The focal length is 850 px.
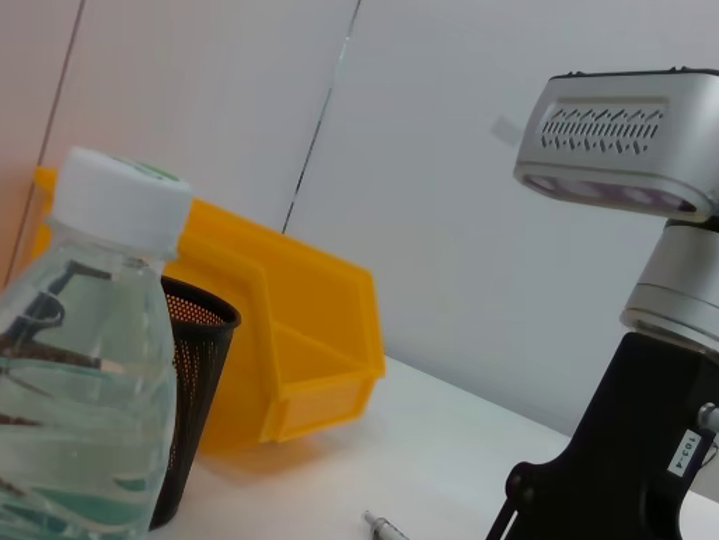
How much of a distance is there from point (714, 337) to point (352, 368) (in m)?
0.295

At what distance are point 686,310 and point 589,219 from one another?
1.832 ft

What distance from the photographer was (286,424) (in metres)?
0.478

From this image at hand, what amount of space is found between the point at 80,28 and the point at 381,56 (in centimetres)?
41.0

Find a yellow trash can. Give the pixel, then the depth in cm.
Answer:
(297, 334), 59.5 cm

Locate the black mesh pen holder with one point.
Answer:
[199, 376]

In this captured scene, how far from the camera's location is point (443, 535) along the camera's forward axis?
505 millimetres

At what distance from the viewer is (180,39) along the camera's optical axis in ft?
2.232

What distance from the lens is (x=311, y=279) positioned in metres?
0.597

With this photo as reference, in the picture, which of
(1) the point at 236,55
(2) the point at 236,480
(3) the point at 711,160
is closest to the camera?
(3) the point at 711,160

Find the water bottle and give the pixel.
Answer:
[39,418]

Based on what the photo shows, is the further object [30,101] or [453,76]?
[453,76]

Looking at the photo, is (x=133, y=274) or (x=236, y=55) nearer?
(x=133, y=274)

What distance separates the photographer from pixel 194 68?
71.1 cm

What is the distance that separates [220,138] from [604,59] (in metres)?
0.382

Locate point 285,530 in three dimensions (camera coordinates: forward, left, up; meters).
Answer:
(0.443, 0.039, -0.136)

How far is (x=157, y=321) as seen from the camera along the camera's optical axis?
0.217 metres

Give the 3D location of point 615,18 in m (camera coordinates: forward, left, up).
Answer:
(0.848, -0.248, 0.243)

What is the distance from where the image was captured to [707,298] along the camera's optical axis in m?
0.316

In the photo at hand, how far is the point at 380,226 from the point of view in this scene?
932 mm
